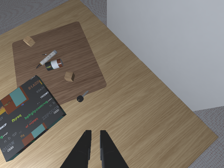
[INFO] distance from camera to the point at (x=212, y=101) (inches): 23.2
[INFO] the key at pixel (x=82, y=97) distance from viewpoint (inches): 15.5
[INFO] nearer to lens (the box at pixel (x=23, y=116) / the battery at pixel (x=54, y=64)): box
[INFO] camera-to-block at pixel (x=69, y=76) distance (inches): 15.6
